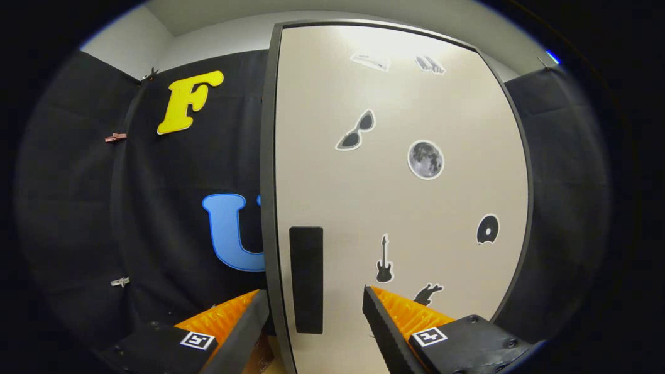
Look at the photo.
> If you measured straight from the tall cabinet at (404,207) to the dark rectangular handle at (307,280) with a ruler, what would you get in inches? Roughly is fine. Don't use digits.
Five inches
> What distance is the dark rectangular handle at (307,280) from the camera at in inches? Roughly is fine. Don't use digits.
Eight inches
> At what distance from the camera does the tall cabinet at (404,207) appear in inches? Roughly is fine. Don't use digits.
Eight inches
> Check which of the spot at pixel (446,126) and the spot at pixel (187,105) is farther from the camera.
The spot at pixel (187,105)
> Is the spot at pixel (256,277) more distant from the camera than 10 inches?
Yes
> What's the depth of the spot at pixel (400,250) in this frame in inches? Roughly is fine. Don't use digits.
Eight inches
